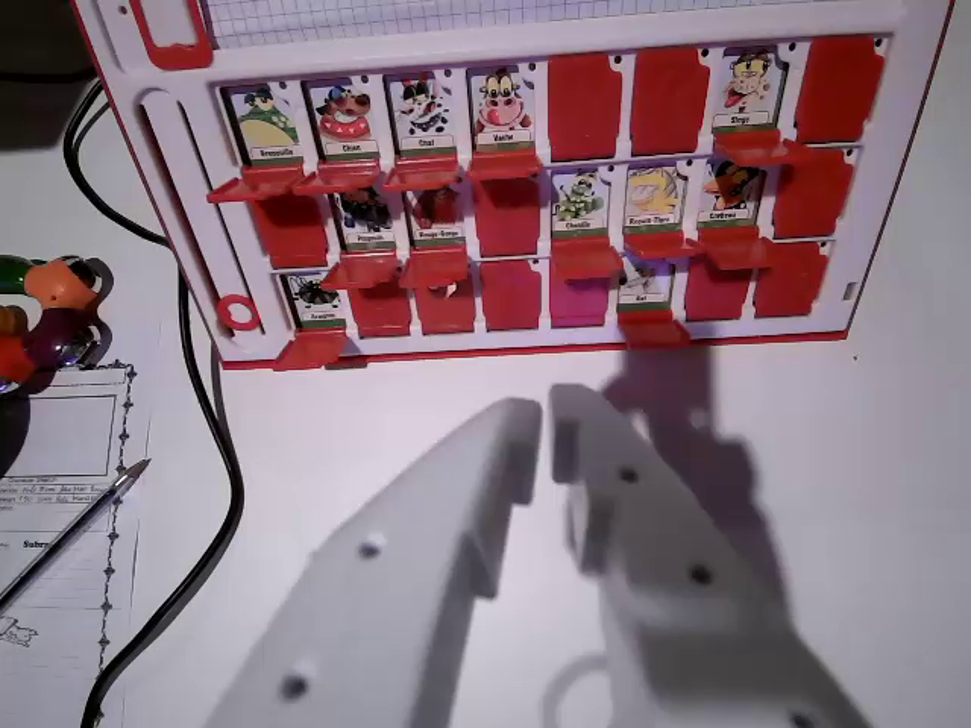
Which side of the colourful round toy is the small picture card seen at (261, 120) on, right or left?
right
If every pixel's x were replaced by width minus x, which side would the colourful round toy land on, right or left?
right
